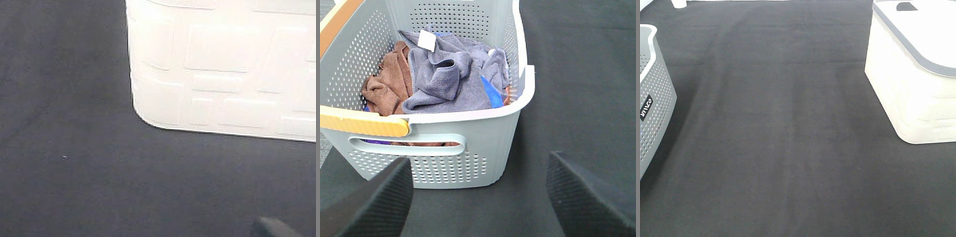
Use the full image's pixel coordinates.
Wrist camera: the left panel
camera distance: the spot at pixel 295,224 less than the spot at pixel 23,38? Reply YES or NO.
YES.
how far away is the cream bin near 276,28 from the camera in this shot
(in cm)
Around 34.3 cm.
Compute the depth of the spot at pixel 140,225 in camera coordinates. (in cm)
Around 39.6 cm.
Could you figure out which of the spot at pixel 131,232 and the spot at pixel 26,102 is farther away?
The spot at pixel 26,102.
